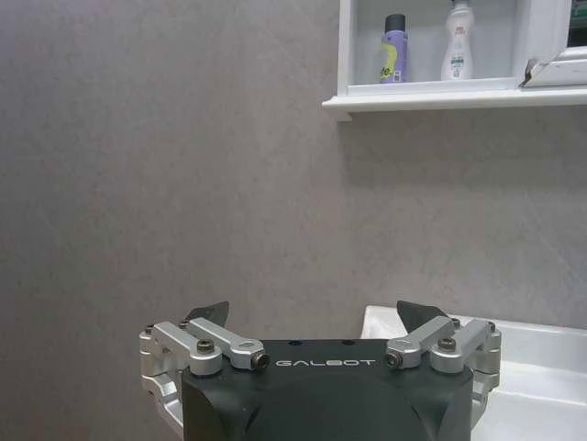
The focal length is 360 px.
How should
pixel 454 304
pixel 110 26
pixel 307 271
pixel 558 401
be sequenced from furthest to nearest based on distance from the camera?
pixel 110 26 > pixel 307 271 > pixel 454 304 > pixel 558 401

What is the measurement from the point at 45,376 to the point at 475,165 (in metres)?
1.26

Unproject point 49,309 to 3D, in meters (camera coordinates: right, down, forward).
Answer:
(-0.698, 0.238, 1.012)

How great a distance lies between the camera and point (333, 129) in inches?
28.15

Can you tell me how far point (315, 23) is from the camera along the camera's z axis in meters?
0.71

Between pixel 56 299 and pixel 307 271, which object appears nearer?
pixel 307 271

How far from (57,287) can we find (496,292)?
108.6cm

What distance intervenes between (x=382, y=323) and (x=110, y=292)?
69.9 centimetres

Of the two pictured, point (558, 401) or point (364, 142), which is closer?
point (558, 401)

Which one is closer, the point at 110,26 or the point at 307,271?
the point at 307,271

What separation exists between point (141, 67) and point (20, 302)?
772 mm

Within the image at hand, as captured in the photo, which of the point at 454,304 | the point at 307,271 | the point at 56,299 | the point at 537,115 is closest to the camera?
the point at 537,115

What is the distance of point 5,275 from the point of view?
1.05 meters

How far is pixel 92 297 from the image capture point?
95.9 cm

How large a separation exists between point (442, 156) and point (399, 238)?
17.0cm

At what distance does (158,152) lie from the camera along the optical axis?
84.7 centimetres

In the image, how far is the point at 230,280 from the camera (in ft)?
2.71

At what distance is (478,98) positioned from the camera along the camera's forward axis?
20.62 inches

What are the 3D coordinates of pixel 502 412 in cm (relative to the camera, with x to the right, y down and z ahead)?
(31.7, 28.5, 54.4)

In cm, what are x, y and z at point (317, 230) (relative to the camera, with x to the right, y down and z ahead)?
(4.7, 1.0, 74.7)

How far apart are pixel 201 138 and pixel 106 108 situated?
276mm

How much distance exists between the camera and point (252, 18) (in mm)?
748

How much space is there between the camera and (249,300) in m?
0.82
